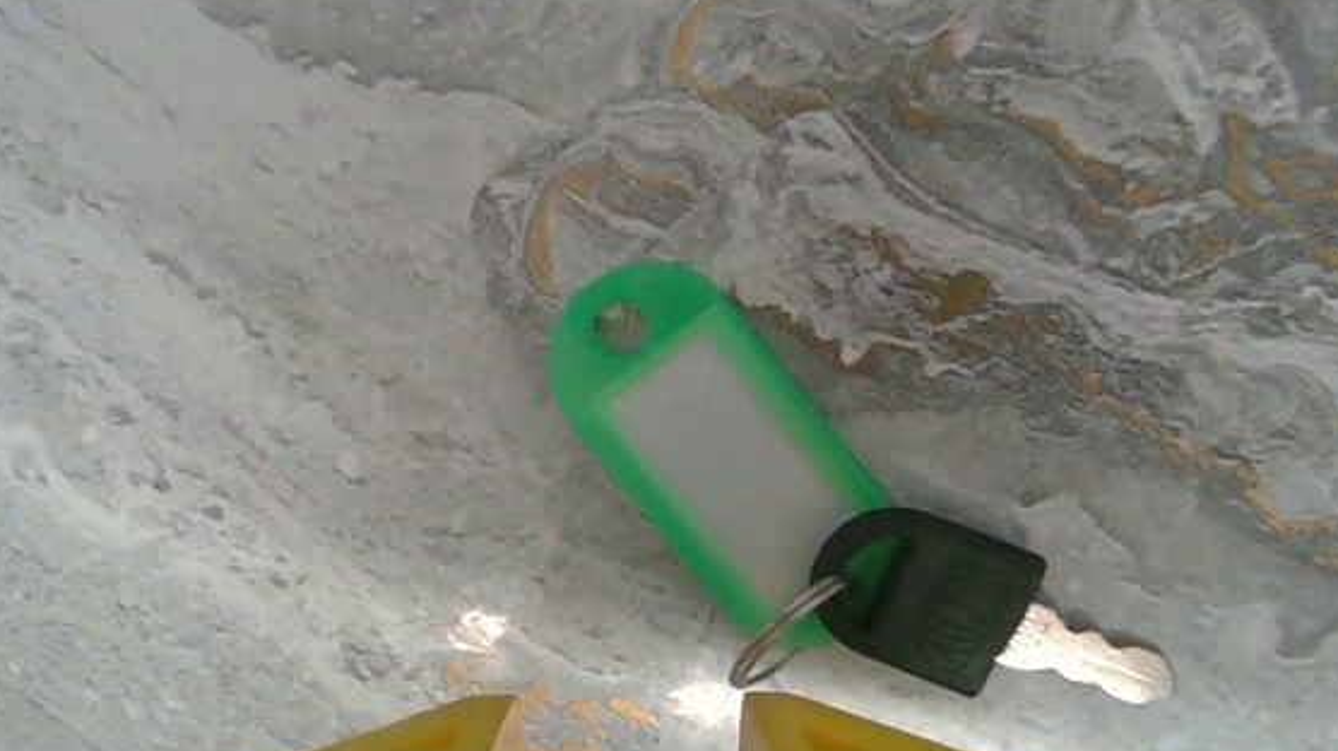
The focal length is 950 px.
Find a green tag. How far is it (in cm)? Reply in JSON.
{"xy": [675, 391], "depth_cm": 10.4}
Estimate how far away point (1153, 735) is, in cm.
10.3
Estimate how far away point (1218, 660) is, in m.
0.101
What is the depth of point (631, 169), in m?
0.103
